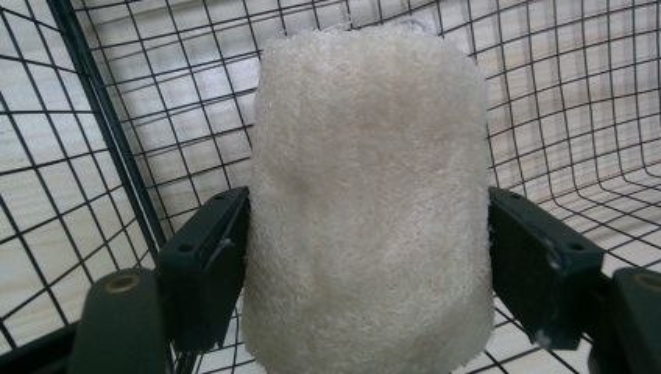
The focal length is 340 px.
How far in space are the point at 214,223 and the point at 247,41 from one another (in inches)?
3.32

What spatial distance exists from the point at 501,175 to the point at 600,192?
60 millimetres

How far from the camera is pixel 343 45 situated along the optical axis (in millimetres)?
71

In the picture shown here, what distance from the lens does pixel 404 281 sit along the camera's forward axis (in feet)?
0.235

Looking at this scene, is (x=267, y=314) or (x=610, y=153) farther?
(x=610, y=153)

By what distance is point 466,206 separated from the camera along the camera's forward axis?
0.077m

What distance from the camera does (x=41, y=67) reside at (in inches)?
4.71

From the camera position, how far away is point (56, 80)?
0.121m

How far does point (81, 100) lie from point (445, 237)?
0.439ft

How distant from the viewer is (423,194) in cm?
7.3

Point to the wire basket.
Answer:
(117,147)

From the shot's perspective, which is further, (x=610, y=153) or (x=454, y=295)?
(x=610, y=153)

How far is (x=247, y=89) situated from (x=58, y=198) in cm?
8.4

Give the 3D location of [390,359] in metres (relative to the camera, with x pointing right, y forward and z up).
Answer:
(0.013, 0.071, -0.037)

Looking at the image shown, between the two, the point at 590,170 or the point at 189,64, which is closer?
the point at 189,64

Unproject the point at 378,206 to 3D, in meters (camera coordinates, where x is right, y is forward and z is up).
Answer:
(0.010, 0.072, -0.004)

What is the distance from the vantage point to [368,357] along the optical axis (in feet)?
0.233

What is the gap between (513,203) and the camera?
84 mm
